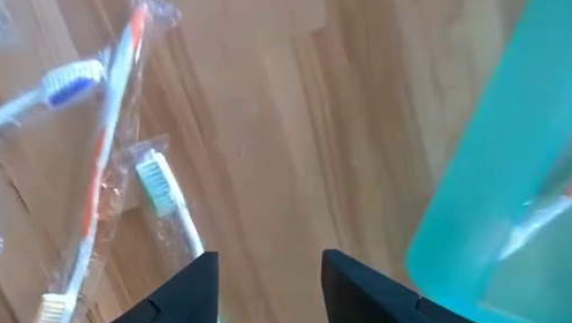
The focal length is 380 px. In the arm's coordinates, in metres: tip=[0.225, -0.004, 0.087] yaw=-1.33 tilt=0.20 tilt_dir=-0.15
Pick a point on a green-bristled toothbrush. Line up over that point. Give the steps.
Green-bristled toothbrush: pixel (173, 209)
Going straight down, the gripper lands at: (247, 202)
Gap right in the image: about -0.040 m
Gap up in the image: about -0.003 m
Image right, in the arm's axes = (cos(yaw), sin(yaw)) = (cos(-1.33), sin(-1.33)) = (0.238, -0.971)
Image up, in the arm's axes = (-sin(yaw), cos(yaw)) = (0.971, 0.238)
Move = gap right * image right + gap up * image up = -0.040 * (0.238, -0.971) + (-0.003) * (0.971, 0.238) = (-0.012, 0.038) m
Goal = tip + move = (0.225, -0.004) + (-0.012, 0.038) = (0.213, 0.034) m
Distance to move = sqrt((-0.012)^2 + 0.038^2) = 0.040 m
Lined up to begin with (within 0.02 m)? 0.040 >= 0.02, so no
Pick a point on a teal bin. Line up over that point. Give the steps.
Teal bin: pixel (521, 165)
Going straight down, the gripper lands at: (247, 202)
Gap right in the image: about 0.132 m
Gap up in the image: about 0.023 m
Image right, in the arm's axes = (cos(yaw), sin(yaw)) = (cos(-1.33), sin(-1.33)) = (0.238, -0.971)
Image up, in the arm's axes = (-sin(yaw), cos(yaw)) = (0.971, 0.238)
Move = gap right * image right + gap up * image up = 0.132 * (0.238, -0.971) + 0.023 * (0.971, 0.238) = (0.054, -0.123) m
Goal = tip + move = (0.225, -0.004) + (0.054, -0.123) = (0.279, -0.127) m
Distance to move = sqrt(0.054^2 + (-0.123)^2) = 0.134 m
Lined up to begin with (within 0.02 m)? 0.134 >= 0.02, so no
